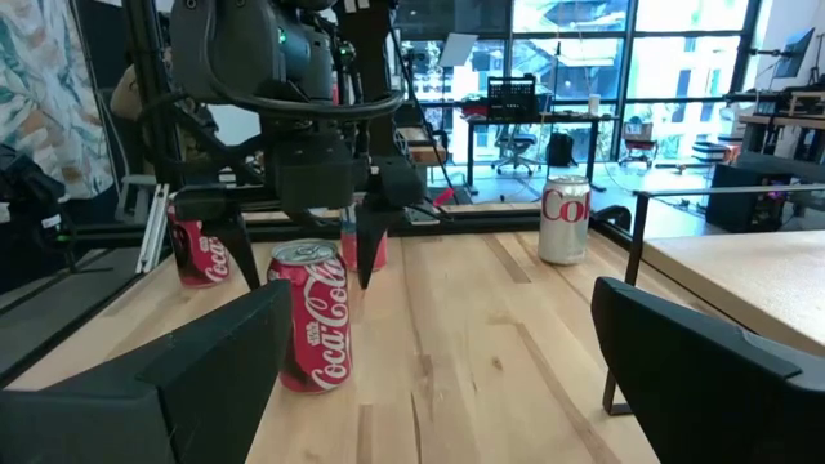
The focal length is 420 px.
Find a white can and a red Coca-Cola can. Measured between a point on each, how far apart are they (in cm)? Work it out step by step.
White can: at (565, 199), depth ~ 59.4 cm
Red Coca-Cola can: at (307, 263), depth ~ 33.4 cm
Offset in the image plane ~ 31.0 cm
Depth offset = 59.4 - 33.4 = 26.0 cm
Total distance = sqrt(offset in the image plane**2 + depth offset**2) = sqrt(31.0**2 + 26.0**2) = 40.5 cm
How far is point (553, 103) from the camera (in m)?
4.354
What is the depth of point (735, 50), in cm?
419.3
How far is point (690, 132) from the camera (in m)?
4.430
